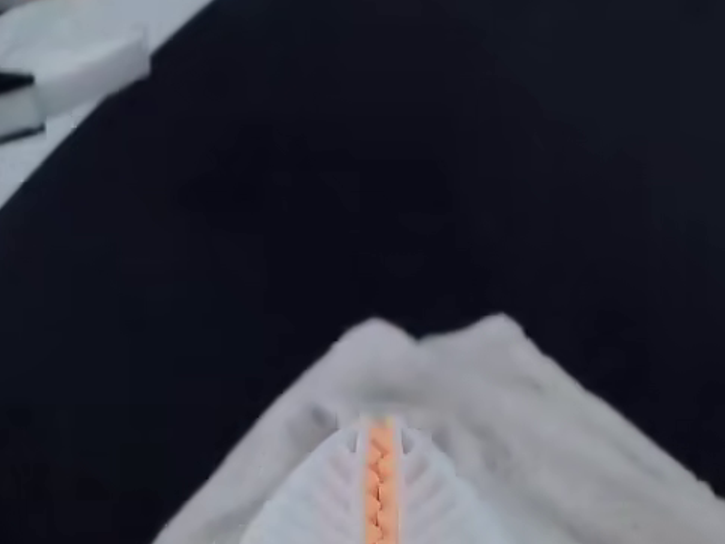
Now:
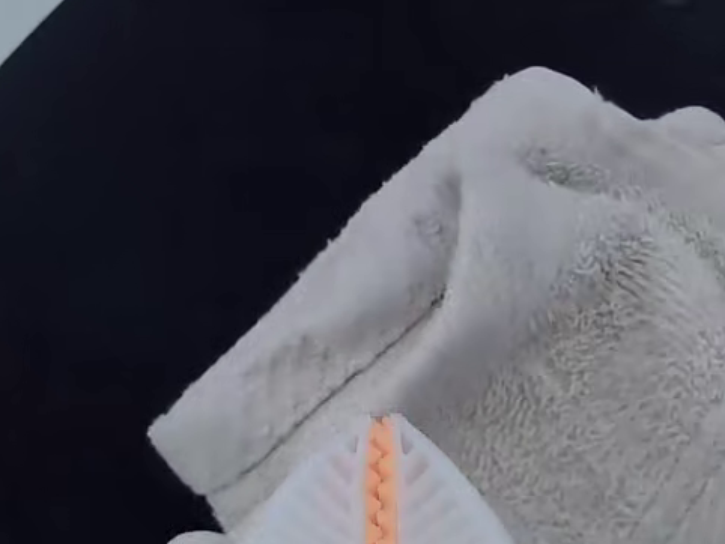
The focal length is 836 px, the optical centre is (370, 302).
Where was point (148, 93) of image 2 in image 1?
[95, 293]
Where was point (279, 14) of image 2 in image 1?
[193, 227]
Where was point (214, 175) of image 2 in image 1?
[157, 368]
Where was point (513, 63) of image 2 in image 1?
[371, 279]
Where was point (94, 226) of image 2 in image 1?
[67, 405]
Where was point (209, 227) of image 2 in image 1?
[158, 411]
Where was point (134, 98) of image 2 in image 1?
[85, 296]
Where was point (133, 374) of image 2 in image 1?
[114, 522]
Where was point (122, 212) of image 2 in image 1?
[88, 395]
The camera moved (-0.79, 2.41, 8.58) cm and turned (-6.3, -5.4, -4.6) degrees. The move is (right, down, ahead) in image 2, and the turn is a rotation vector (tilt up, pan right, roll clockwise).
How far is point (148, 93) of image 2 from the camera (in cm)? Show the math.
Match in image 1: (95, 293)
Lens distortion: too large to triangulate
Depth by eye ≈ 29.2 cm
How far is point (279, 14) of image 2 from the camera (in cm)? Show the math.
Match in image 1: (193, 227)
Lens distortion: too large to triangulate
Depth by eye ≈ 27.6 cm
